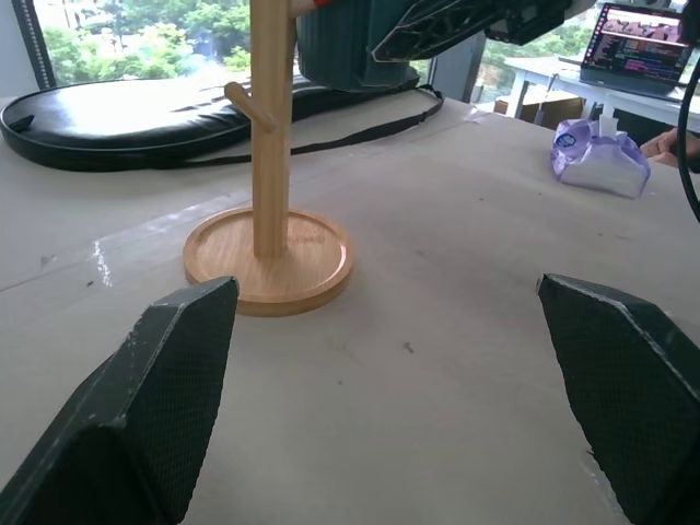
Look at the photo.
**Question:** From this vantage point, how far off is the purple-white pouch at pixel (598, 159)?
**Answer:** 48.2 cm

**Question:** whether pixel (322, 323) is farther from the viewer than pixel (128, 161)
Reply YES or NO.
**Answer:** NO

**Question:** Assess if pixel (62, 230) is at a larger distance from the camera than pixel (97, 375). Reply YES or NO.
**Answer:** YES

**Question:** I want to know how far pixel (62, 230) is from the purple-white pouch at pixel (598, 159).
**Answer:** 52.5 cm

